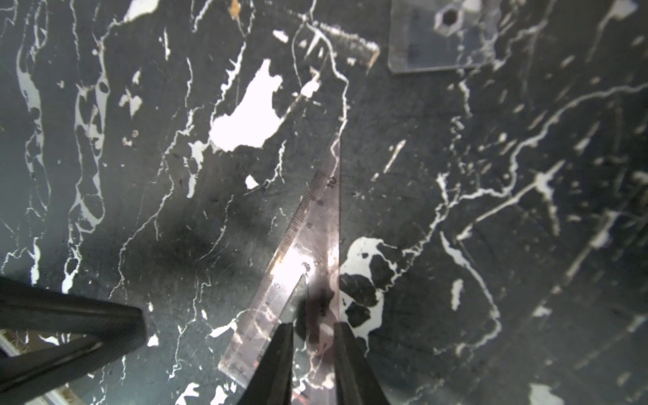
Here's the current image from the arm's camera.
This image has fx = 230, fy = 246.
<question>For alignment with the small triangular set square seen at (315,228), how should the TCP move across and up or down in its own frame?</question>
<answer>1 millimetre left, 37 millimetres up</answer>
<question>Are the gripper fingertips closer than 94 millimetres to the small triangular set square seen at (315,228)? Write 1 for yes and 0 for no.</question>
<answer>1</answer>
